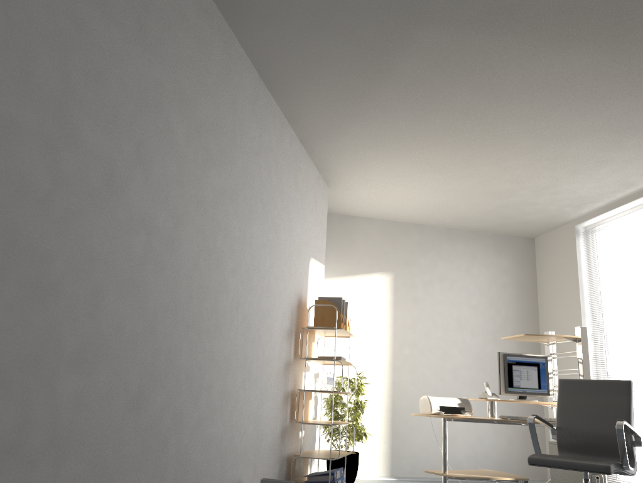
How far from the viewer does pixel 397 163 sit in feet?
17.3

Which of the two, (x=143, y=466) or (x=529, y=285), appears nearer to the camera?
(x=143, y=466)

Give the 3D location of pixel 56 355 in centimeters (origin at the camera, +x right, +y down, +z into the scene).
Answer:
(-92, 39, 193)

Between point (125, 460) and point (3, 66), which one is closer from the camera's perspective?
point (3, 66)

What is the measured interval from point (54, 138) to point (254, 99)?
2.06 m

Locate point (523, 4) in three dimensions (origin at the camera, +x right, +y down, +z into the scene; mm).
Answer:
(1127, -1323, 3108)

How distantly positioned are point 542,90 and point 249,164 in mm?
2132

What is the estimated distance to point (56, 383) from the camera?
192cm

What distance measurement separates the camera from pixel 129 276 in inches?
92.7

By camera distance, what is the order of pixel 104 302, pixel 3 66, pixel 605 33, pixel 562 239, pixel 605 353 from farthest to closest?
pixel 562 239 → pixel 605 353 → pixel 605 33 → pixel 104 302 → pixel 3 66

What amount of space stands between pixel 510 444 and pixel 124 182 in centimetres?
584

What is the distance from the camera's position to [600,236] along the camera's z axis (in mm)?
6247

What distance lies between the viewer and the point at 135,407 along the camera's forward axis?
93.9 inches

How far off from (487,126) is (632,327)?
9.13 feet

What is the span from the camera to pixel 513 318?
698cm

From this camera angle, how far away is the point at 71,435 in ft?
6.53

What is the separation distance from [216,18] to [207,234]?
127 centimetres

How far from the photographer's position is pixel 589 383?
392 centimetres

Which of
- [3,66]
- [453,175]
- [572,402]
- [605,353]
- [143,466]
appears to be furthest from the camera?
[605,353]

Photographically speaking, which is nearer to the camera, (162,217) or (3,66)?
(3,66)

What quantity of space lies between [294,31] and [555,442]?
157 inches

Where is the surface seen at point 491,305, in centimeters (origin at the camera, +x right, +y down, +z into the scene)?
(212, 80, 695)

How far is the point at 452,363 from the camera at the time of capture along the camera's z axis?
262 inches
